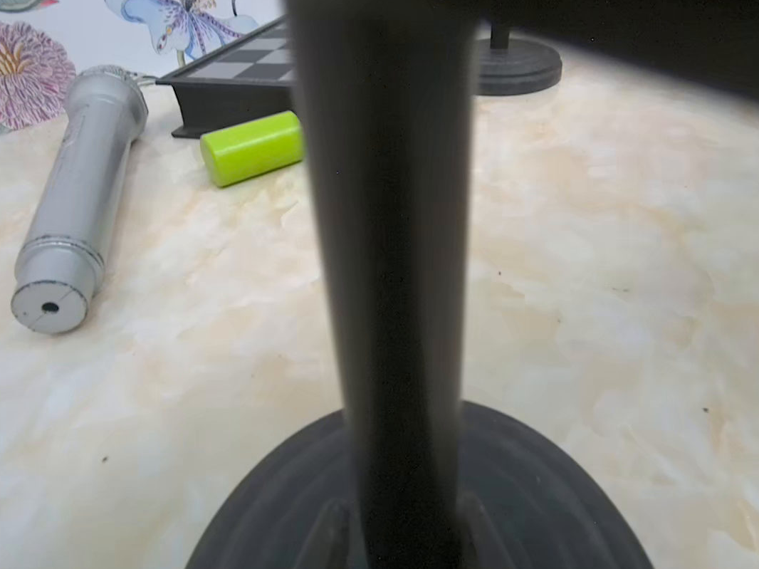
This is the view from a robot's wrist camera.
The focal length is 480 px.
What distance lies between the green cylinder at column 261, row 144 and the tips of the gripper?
The green cylinder at column 261, row 144 is 24.5 cm away.

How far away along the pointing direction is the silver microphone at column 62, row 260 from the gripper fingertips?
Still 11.3 cm.

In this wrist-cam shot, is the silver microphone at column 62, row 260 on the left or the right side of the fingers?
That's left.

